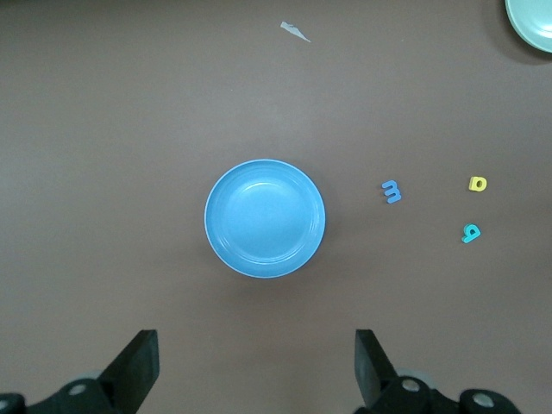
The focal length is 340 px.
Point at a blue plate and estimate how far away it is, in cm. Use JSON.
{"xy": [265, 216], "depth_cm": 56.5}
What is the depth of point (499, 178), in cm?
56.6
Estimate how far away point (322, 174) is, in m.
0.563
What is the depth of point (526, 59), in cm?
54.2
